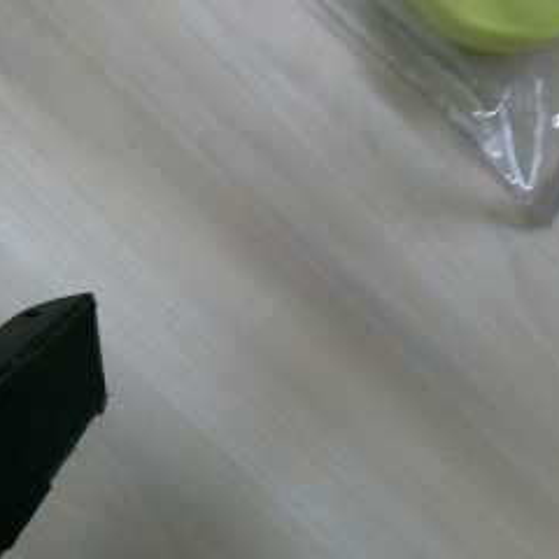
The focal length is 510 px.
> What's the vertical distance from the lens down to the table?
About 21.1 centimeters.
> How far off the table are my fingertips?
About 9.9 centimeters.
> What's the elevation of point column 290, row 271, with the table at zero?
About 0.0 centimeters.
